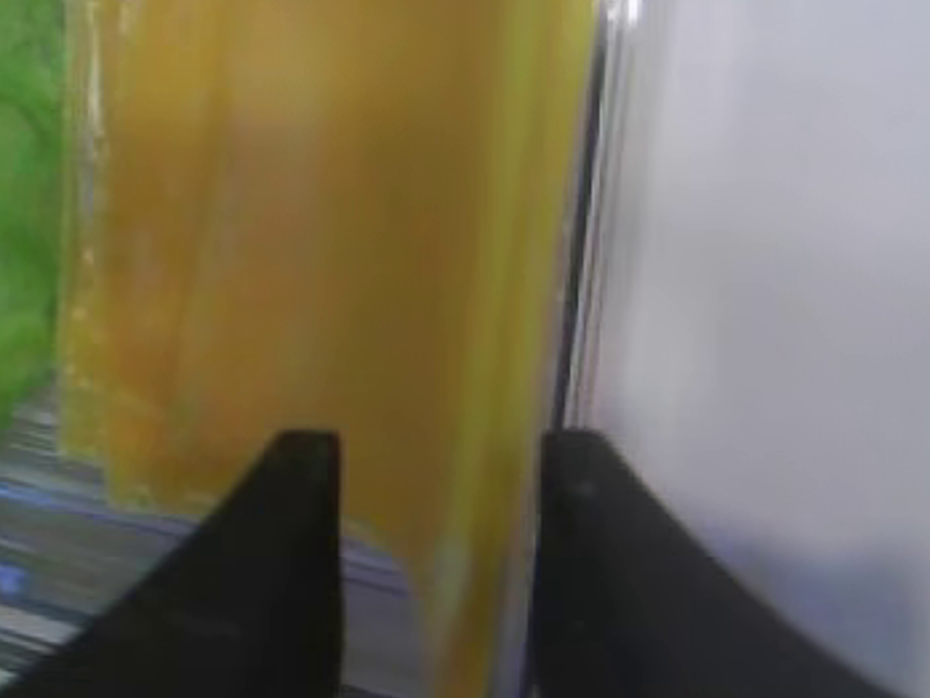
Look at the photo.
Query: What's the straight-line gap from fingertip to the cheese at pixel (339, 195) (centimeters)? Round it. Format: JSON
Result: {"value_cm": 6}
